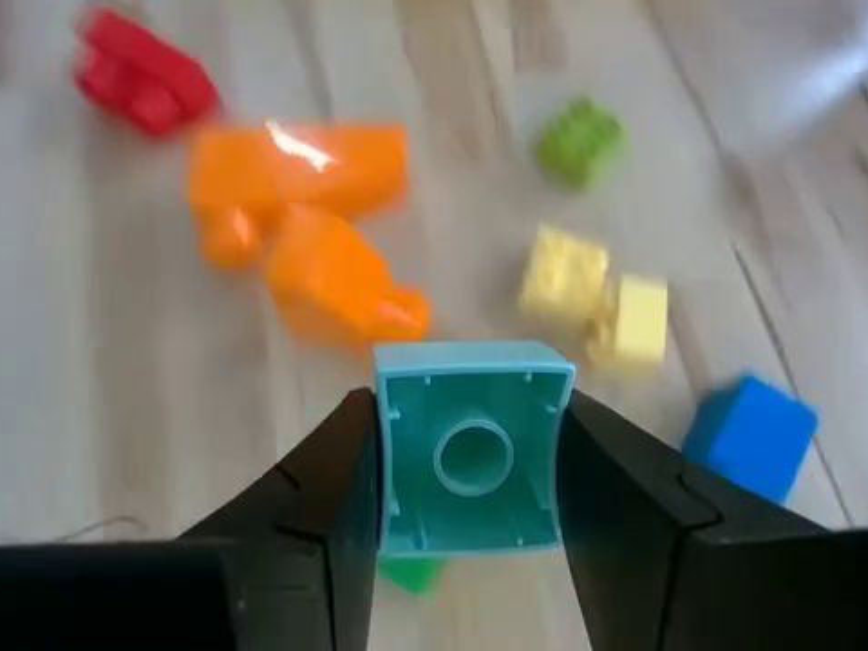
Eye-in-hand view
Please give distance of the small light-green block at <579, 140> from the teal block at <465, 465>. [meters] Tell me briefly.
0.220 m or so.
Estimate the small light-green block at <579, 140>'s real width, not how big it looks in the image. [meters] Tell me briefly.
Approximately 0.040 m.
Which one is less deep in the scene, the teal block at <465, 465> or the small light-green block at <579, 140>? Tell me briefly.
The teal block is the nearer one.
